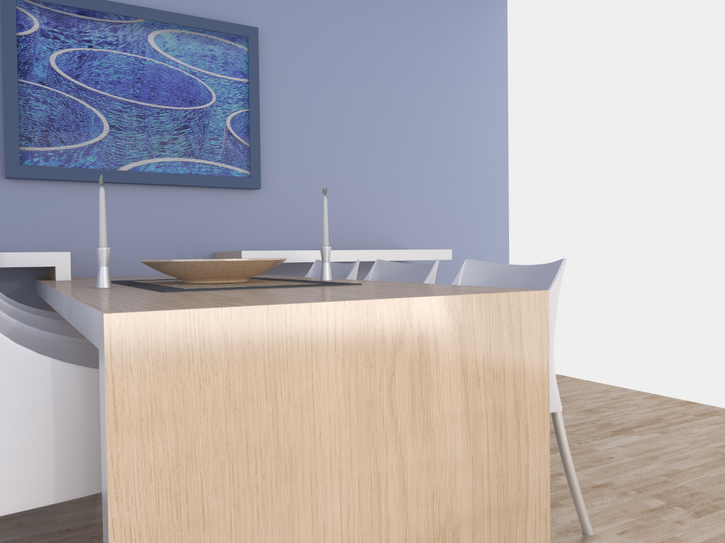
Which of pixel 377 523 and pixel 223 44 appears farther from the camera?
pixel 223 44

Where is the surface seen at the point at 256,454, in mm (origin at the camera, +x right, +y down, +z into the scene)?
(-194, 336, 1148)

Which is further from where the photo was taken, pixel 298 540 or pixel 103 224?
pixel 103 224

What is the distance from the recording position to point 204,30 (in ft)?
11.0

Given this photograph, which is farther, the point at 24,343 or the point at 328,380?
the point at 24,343

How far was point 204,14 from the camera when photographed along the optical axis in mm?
3435

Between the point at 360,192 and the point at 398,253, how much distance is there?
60 cm

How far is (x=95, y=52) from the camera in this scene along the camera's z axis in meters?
3.10

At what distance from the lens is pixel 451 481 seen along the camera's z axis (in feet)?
4.51

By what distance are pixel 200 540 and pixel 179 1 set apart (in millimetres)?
3054

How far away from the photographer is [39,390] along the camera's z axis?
1.11 meters

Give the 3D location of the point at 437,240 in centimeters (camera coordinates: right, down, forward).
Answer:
(51, -21, 425)

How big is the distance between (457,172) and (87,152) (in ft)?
7.71

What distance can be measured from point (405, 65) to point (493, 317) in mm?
3033

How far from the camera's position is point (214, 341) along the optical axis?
1.11 m

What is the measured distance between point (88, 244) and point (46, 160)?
1.45ft

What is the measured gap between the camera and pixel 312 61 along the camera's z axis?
3761 mm

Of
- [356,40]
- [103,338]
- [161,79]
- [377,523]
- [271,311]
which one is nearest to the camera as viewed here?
[103,338]

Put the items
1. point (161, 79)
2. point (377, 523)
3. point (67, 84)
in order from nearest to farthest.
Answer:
point (377, 523) → point (67, 84) → point (161, 79)

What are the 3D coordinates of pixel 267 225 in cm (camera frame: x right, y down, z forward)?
(-55, -26, 363)

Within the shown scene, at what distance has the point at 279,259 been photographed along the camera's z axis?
6.92 feet

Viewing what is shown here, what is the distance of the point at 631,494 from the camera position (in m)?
2.09

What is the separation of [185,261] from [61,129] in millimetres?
1552
